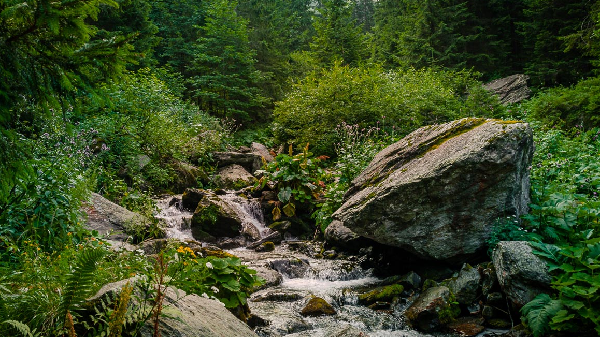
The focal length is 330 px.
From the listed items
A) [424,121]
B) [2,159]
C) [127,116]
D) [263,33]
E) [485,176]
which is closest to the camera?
[2,159]

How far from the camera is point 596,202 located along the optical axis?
409 centimetres

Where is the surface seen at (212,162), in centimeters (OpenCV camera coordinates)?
(-326, -22, 1233)

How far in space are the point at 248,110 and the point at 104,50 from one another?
18.4 metres

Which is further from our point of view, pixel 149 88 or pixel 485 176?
pixel 149 88

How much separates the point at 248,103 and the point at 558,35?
1659 centimetres

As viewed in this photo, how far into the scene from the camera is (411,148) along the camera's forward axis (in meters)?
6.22

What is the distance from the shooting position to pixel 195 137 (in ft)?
41.3

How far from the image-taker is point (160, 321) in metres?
1.94

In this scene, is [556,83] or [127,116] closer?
[127,116]

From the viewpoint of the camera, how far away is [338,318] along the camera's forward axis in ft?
14.9

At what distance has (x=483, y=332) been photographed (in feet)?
12.9

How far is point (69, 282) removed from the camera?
73.1 inches

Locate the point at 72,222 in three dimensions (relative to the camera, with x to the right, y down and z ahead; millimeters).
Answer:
(-2799, 663, 4094)

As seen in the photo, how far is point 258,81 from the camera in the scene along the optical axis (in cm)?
1977

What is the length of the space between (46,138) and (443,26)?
20295 millimetres

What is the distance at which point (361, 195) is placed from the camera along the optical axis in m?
5.97

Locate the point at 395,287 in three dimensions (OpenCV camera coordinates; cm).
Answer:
(147, 183, 505)

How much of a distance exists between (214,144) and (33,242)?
9821 millimetres

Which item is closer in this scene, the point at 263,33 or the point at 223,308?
the point at 223,308

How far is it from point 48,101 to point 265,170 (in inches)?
337

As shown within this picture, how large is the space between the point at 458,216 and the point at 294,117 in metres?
10.4

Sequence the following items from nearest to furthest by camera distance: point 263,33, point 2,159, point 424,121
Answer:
point 2,159 < point 424,121 < point 263,33
